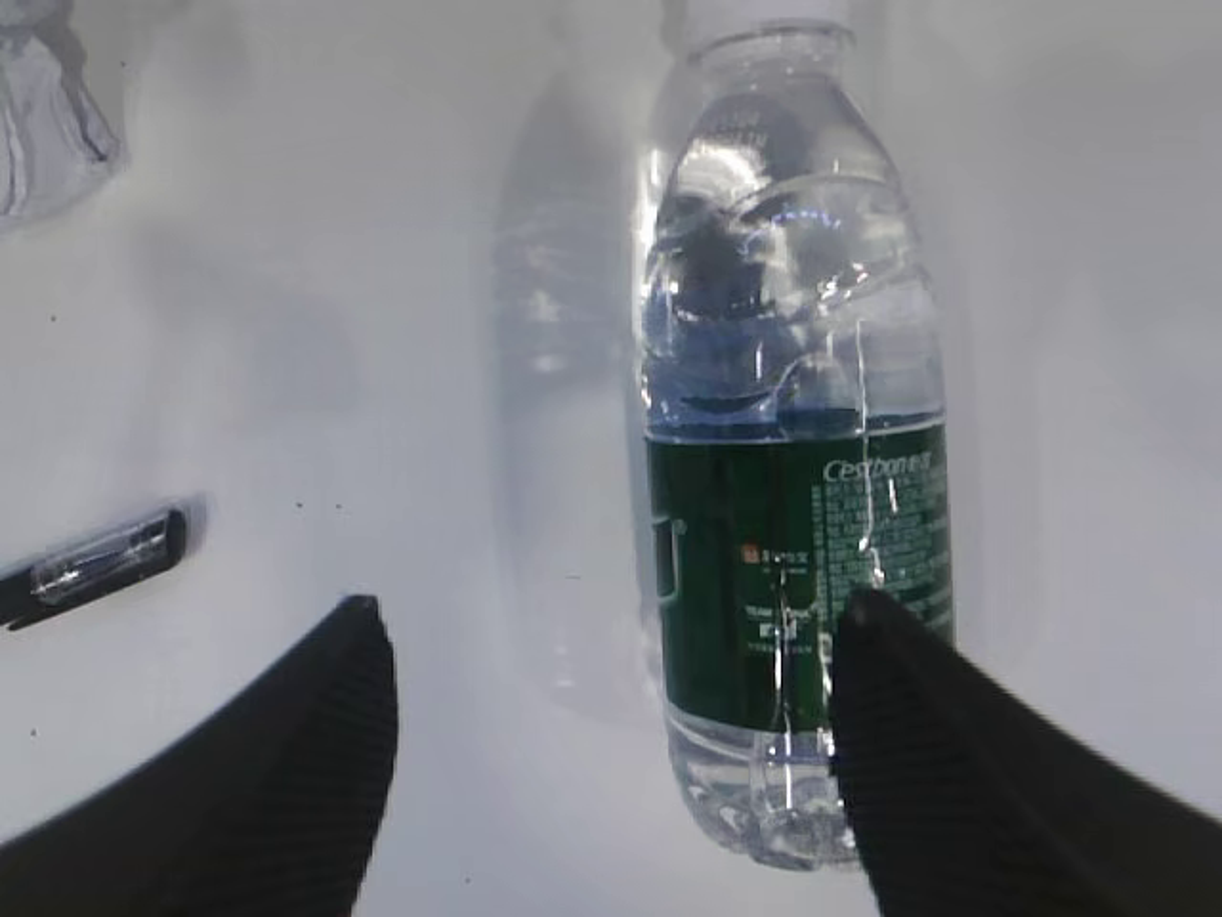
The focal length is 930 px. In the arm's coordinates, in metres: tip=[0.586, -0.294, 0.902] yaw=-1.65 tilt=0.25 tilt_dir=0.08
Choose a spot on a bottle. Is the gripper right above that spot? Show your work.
Bottle: pixel (791, 362)
Going straight down, the gripper lands at: (616, 448)
Offset right in the picture ~ 0.033 m
Offset up in the picture ~ 0.028 m
Picture right, in the arm's axes = (cos(yaw), sin(yaw)) = (cos(-1.65), sin(-1.65)) = (-0.079, -0.997)
Picture up, in the arm's axes = (-sin(yaw), cos(yaw)) = (0.997, -0.079)
Move = offset right * picture right + offset up * picture up = 0.033 * (-0.079, -0.997) + 0.028 * (0.997, -0.079) = (0.025, -0.035) m
Goal = tip + move = (0.586, -0.294) + (0.025, -0.035) = (0.611, -0.329) m
Length of the move = sqrt(0.025**2 + (-0.035)**2) = 0.043 m
Lined up (within 0.02 m)? 0.043 >= 0.02, so no
